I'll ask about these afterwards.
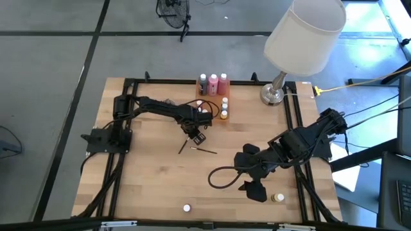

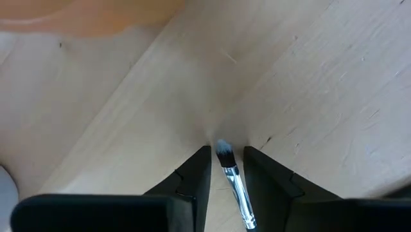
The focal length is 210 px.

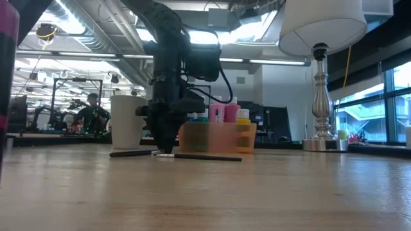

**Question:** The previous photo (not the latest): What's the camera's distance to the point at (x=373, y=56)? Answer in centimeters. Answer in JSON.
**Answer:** {"result_cm": 8.5}

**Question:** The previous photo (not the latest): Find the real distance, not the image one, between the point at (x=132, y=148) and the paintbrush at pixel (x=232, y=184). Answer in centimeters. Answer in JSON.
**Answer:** {"result_cm": 5.3}

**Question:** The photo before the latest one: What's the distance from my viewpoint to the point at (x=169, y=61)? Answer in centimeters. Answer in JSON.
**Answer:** {"result_cm": 9.0}

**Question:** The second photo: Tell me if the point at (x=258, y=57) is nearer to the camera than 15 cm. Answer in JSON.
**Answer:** {"result": true}

